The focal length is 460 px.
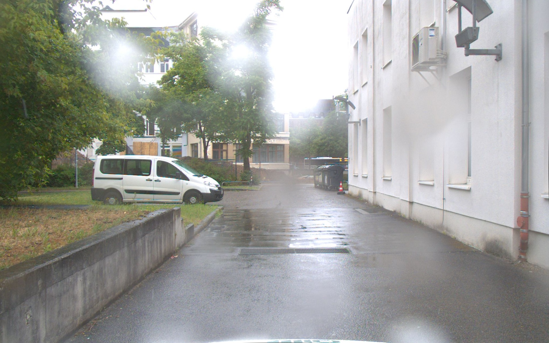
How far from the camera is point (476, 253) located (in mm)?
8160

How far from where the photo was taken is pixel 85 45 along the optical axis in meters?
8.65

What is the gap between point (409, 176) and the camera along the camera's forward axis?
12794mm

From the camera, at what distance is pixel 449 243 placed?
9.28 m

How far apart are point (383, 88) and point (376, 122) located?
1.44 metres

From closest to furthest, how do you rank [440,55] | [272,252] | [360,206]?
[272,252] < [440,55] < [360,206]

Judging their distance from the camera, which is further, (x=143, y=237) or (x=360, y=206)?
(x=360, y=206)

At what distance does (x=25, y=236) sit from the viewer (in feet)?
16.3

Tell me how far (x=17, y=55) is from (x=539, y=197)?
783cm

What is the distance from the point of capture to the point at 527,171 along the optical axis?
23.3 ft

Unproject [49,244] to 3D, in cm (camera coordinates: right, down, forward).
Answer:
(-225, 71, 452)

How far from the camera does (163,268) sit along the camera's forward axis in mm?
7302

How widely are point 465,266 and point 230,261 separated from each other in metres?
3.79

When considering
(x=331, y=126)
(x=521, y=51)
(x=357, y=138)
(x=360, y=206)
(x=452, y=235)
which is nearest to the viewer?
(x=521, y=51)

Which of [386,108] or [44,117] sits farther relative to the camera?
[386,108]

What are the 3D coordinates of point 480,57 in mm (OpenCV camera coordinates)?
(3758, -1974, 8604)

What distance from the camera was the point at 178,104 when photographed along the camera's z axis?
3401cm

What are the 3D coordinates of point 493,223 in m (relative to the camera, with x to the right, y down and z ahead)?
(3.81, 0.93, 8.21)

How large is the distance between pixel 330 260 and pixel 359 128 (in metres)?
13.4

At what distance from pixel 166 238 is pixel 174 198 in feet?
31.5

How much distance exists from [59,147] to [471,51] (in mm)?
8218

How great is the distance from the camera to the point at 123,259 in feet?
18.0

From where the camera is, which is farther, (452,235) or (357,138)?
(357,138)
